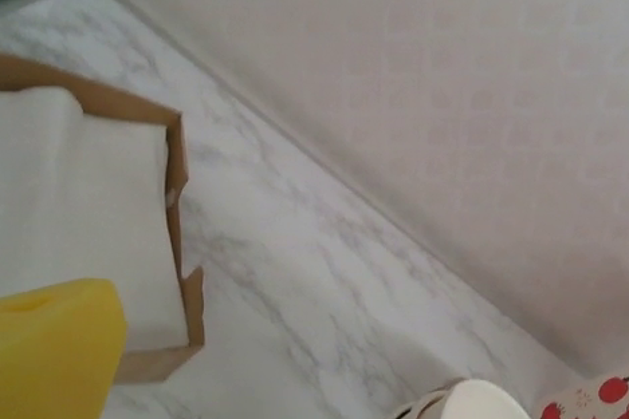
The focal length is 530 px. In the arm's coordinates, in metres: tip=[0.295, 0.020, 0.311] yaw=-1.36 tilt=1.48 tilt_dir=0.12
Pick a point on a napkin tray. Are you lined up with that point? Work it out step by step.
Napkin tray: pixel (62, 190)
Going straight down, the gripper lands: below the picture
Gap right in the picture ≈ -0.064 m
Gap up in the picture ≈ 0.205 m
Picture right, in the arm's axes = (cos(yaw), sin(yaw)) = (cos(-1.36), sin(-1.36)) = (0.209, -0.978)
Picture up, in the arm's axes = (-sin(yaw), cos(yaw)) = (0.978, 0.209)
Move = gap right × picture right + gap up × picture up = -0.064 × (0.209, -0.978) + 0.205 × (0.978, 0.209) = (0.187, 0.105) m
New position = tip + move = (0.295, 0.020) + (0.187, 0.105) = (0.482, 0.125) m
Distance to move = √(0.187² + 0.105²) = 0.214 m
Lined up (within 0.02 m)? 0.214 ≥ 0.02, so no
